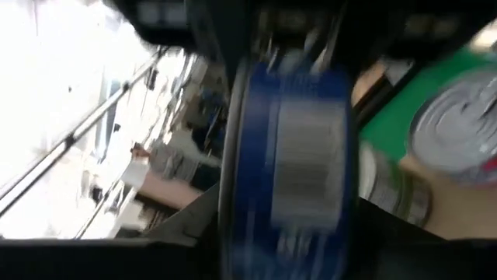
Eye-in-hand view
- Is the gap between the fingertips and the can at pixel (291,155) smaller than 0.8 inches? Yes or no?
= No
